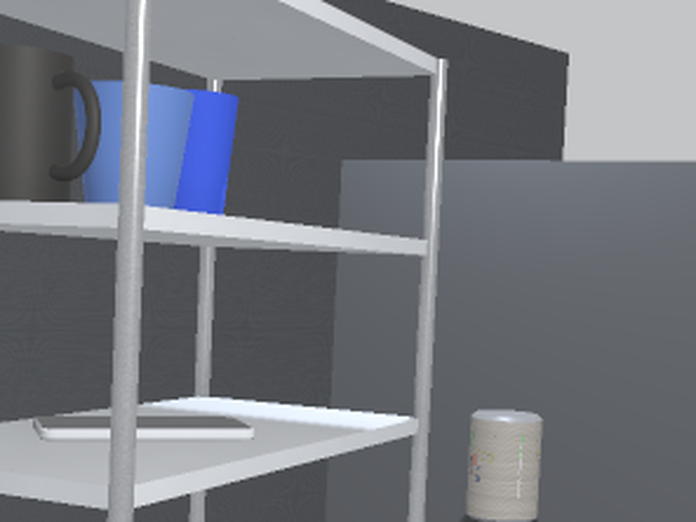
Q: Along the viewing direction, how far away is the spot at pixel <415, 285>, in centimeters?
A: Its depth is about 150 cm.
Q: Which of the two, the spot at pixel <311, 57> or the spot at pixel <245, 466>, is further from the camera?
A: The spot at pixel <311, 57> lies farther out.
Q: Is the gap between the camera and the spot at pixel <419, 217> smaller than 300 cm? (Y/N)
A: Y
